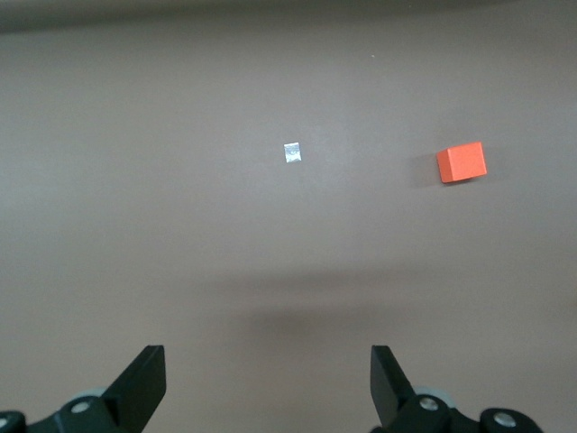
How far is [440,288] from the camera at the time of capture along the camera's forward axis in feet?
1.83

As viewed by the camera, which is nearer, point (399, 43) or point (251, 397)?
point (399, 43)

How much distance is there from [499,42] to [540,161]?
0.635 ft

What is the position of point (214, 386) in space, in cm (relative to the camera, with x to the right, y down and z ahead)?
(-13.1, 28.1, 58.9)

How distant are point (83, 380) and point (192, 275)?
0.27 metres

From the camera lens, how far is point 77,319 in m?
0.60

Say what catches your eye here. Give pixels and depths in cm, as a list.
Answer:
- orange-red cube [462, 161]: 50.3 cm

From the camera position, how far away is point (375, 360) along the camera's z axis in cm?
14.1

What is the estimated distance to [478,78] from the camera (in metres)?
0.54

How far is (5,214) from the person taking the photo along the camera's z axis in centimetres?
59.8

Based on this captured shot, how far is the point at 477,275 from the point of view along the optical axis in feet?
1.81

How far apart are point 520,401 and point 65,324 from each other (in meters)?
0.77

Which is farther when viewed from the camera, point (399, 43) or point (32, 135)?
point (32, 135)

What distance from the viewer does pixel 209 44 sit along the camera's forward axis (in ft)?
1.84

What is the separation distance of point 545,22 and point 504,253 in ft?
1.18

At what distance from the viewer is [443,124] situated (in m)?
0.55

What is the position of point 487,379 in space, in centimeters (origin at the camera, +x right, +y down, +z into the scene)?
(31.7, 25.6, 56.0)
